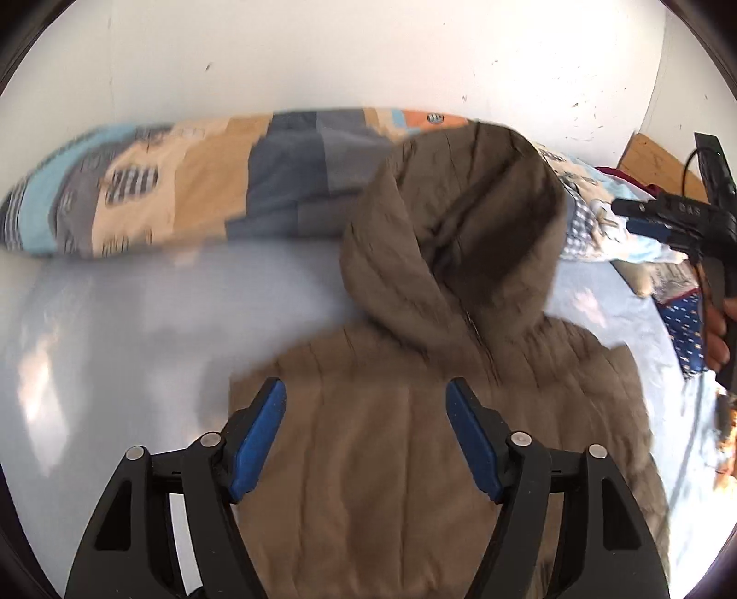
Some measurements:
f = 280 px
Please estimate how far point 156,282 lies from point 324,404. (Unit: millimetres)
About 316mm.
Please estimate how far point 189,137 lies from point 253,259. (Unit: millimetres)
About 286mm.
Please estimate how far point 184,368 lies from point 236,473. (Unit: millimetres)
About 258mm.
